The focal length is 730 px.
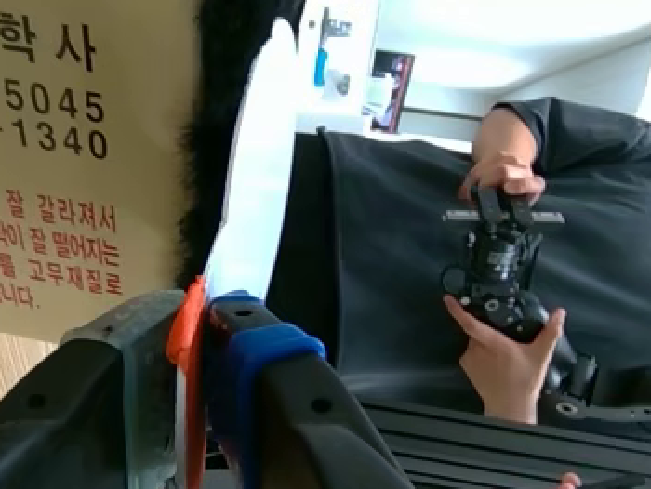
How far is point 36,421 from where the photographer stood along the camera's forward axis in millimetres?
77

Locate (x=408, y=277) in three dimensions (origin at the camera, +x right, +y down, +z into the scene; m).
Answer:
(0.090, 0.038, 0.818)

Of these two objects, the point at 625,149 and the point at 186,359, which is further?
the point at 625,149

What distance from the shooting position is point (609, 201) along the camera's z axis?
894mm

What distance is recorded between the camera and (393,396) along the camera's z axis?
82.5 cm

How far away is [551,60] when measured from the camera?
289.7 cm

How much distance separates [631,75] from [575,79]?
0.35 metres

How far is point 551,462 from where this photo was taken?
0.78 metres

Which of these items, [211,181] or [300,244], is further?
[300,244]

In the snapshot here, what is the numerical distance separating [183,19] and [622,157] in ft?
2.94

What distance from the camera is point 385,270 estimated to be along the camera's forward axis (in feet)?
2.68

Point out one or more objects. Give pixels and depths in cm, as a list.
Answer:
- person (510, 369): 77.0 cm
- white disc paddle (253, 175): 14.3 cm

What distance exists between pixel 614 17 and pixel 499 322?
2.14m

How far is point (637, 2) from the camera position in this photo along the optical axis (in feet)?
8.10

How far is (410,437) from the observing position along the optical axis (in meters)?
0.79

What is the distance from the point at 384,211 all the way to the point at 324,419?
757mm

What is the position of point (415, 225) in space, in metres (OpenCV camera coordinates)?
(0.100, -0.020, 0.835)

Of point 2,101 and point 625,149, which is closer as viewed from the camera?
point 2,101
